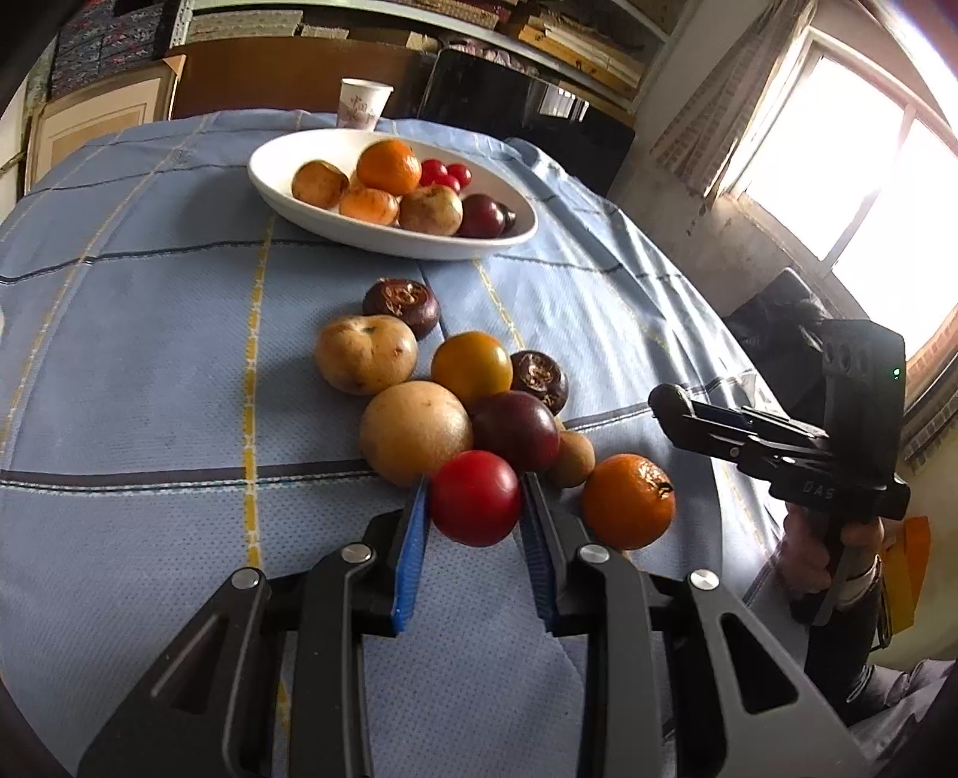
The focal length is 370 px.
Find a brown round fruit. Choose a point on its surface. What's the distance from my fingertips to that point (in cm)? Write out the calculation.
Where the fingertips would meet: at (473, 490), depth ≈ 13.1 cm
Brown round fruit: at (414, 428), depth ≈ 13.2 cm
Ahead = object depth - fingertip depth = 13.2 - 13.1 = 0.1 cm
Right of the fingertips ≈ -2.1 cm
Down from the fingertips ≈ -2.3 cm
Distance = √(ahead² + right² + down²) = √(0.1² + (-2.1)² + (-2.3)²) = 3.1 cm
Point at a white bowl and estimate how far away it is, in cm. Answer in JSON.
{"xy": [274, 163], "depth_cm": 23.5}
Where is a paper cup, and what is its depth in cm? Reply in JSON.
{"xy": [360, 98], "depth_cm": 34.5}
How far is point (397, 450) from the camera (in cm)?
13.0
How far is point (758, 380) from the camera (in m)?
0.350
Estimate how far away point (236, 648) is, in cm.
4.4
